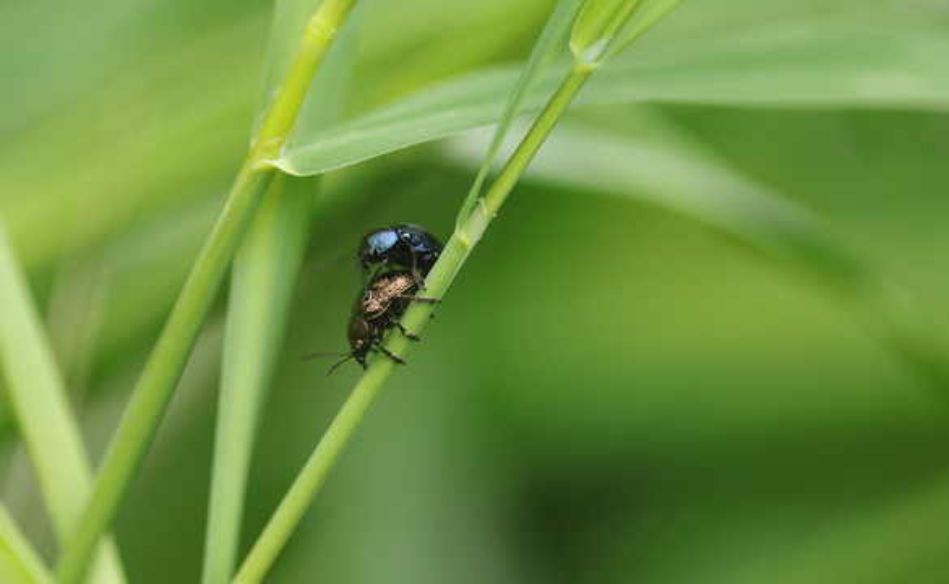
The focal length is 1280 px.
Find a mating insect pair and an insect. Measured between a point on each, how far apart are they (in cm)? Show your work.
Mating insect pair: pixel (388, 287), depth ≈ 7.7 cm
Insect: pixel (378, 317), depth ≈ 7.7 cm
Difference across the image ≈ 0.2 cm
Depth difference = 7.7 - 7.7 = 0.0 cm
Total distance = √(difference across the image² + depth difference²) = √(0.2² + 0.0²) = 0.2 cm
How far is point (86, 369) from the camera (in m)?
0.086
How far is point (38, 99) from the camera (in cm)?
9.7
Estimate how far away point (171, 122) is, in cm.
9.4
